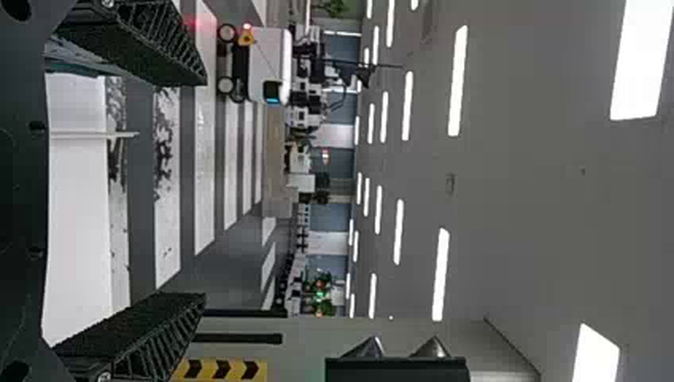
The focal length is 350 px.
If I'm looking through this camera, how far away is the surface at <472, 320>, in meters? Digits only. 3.139
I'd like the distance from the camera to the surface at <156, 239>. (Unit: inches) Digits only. 92.9
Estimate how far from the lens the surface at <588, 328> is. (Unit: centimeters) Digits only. 196.6
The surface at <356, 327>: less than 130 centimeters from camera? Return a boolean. false
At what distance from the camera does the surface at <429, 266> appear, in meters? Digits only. 4.813
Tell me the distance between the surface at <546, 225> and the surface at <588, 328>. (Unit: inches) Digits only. 27.7
